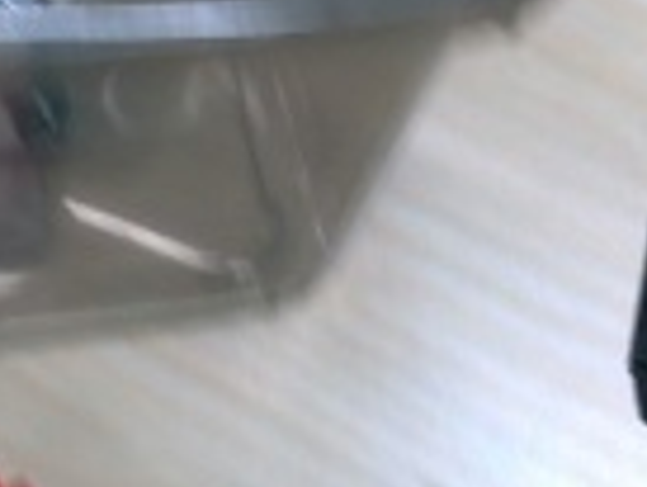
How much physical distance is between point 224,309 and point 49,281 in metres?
0.05

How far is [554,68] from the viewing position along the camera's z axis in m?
0.32

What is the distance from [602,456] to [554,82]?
0.373 feet

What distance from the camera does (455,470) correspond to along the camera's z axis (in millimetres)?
249

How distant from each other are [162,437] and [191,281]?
3.8 centimetres

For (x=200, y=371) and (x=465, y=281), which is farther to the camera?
(x=465, y=281)

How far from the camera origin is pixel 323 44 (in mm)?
143

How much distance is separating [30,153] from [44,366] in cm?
9.0

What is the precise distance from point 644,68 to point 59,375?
0.646ft

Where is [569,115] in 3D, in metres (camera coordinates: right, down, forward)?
(0.069, -0.037, 0.311)

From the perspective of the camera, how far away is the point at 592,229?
29.1cm

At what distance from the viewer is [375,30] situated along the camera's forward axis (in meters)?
0.14

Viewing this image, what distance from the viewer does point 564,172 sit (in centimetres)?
30.0

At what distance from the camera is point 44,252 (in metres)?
0.20

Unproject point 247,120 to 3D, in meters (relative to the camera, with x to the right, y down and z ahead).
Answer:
(-0.013, -0.021, 0.176)

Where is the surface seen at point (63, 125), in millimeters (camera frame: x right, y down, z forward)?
(-43, -19, 165)

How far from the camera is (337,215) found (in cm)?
22.0

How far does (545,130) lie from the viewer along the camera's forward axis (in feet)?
1.01

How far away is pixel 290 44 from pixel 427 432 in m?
0.14
